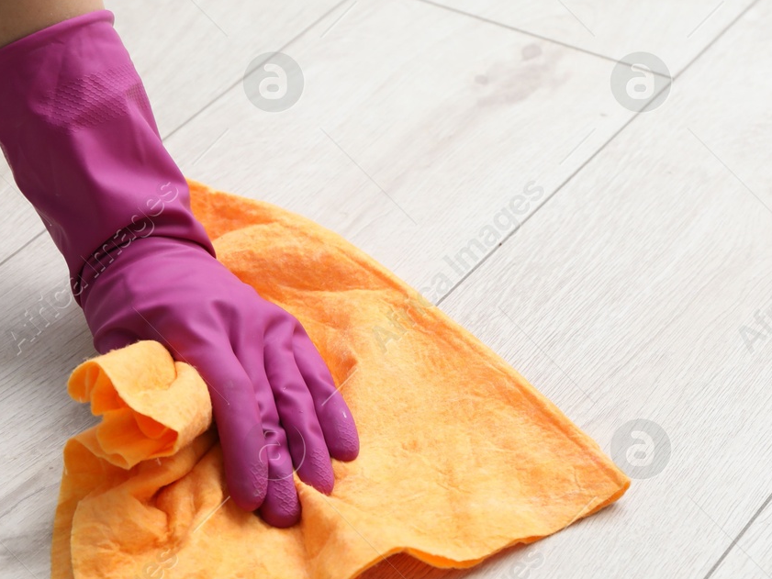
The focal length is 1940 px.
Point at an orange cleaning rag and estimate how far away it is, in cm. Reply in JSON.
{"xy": [399, 491], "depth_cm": 95.4}
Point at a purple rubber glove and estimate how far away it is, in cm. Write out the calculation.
Location: (157, 259)
Edges: (12, 43), (325, 492)
Size in pixels = √((325 − 12)² + (492 − 43)²) = 547 px
Real size ≈ 28.2 cm
Depth = focal length × real size ÷ size in pixels = 1940 × 28.2 ÷ 547 = 100.0 cm
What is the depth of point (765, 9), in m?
1.25
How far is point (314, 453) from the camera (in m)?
0.96
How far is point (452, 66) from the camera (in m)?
1.22
